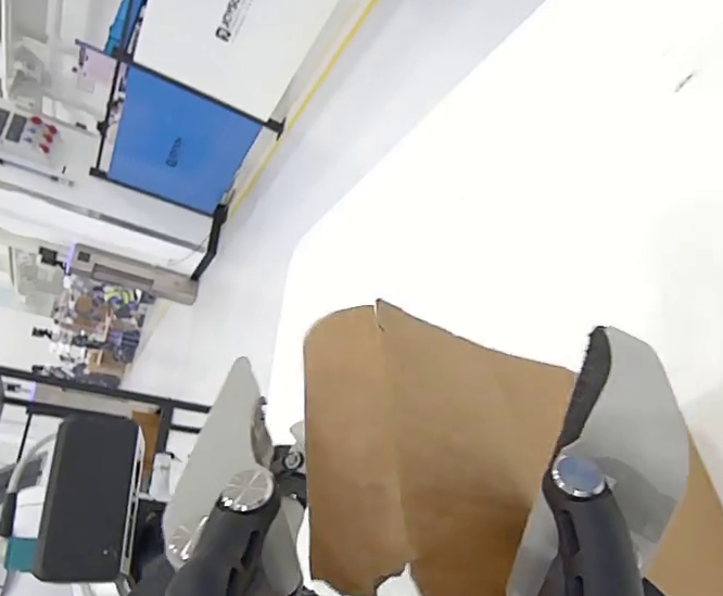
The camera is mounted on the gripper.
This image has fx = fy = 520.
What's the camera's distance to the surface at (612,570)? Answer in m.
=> 0.060
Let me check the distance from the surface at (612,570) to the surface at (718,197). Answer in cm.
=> 21.9
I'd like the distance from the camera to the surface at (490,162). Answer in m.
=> 0.395
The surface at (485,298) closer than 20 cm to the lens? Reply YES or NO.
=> NO.
